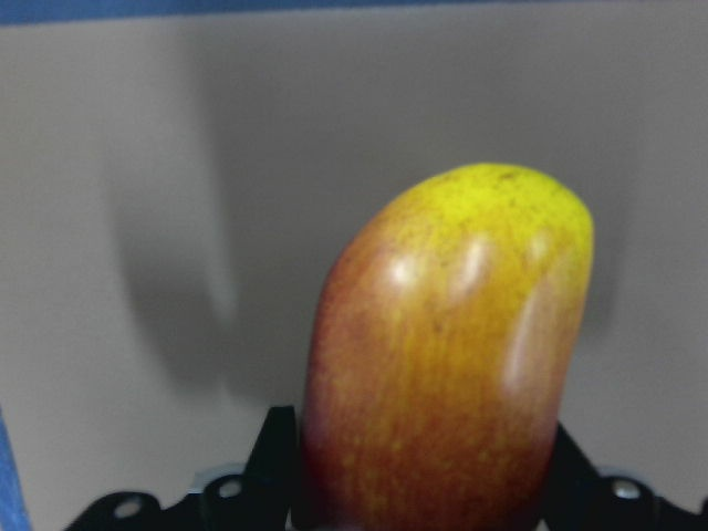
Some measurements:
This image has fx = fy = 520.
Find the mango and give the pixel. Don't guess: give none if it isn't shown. 443,354
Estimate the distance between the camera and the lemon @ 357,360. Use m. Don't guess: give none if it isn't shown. none
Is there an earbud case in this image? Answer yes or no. No.
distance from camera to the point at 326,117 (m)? 0.144 m.
